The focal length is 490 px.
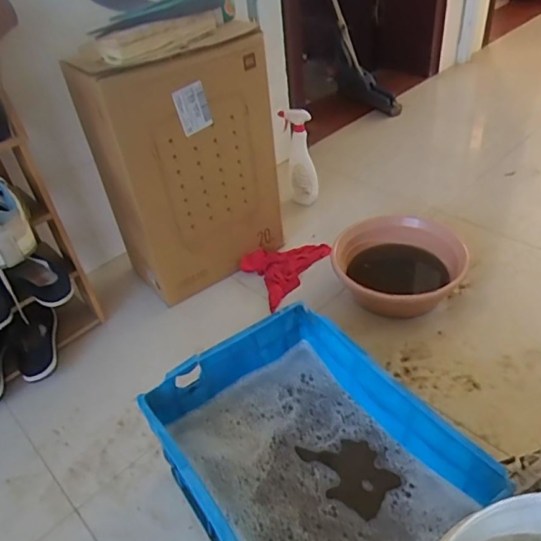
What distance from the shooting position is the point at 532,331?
105.9 cm

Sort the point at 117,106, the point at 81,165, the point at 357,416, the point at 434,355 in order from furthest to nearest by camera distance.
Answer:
the point at 81,165 → the point at 434,355 → the point at 117,106 → the point at 357,416

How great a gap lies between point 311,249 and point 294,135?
35.7cm

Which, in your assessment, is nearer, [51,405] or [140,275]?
[51,405]

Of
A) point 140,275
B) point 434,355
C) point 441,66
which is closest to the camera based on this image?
point 434,355

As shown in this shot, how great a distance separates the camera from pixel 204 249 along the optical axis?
123.5 centimetres

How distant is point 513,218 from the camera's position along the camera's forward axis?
139.0 cm

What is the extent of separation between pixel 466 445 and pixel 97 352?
0.828 m

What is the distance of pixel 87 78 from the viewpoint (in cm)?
94.2

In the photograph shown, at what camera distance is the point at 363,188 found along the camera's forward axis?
199.9 centimetres

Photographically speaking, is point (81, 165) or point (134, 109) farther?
point (81, 165)

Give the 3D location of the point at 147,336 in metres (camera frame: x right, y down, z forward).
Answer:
(-0.302, 0.163, 1.210)

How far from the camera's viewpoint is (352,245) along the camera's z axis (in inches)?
50.06

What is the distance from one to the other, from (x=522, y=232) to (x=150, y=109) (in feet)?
3.342

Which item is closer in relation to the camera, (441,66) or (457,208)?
(457,208)

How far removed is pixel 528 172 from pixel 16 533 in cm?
161.2

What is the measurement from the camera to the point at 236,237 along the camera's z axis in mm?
1287

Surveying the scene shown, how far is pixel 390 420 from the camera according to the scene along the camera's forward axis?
0.780 meters

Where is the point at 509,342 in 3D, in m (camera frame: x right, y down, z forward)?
(0.517, 0.155, 1.054)

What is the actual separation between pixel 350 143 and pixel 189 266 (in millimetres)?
1021

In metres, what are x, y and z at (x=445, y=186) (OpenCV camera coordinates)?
(0.787, -0.379, 2.194)

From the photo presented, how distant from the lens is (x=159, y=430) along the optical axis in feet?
2.396

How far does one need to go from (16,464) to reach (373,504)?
674mm
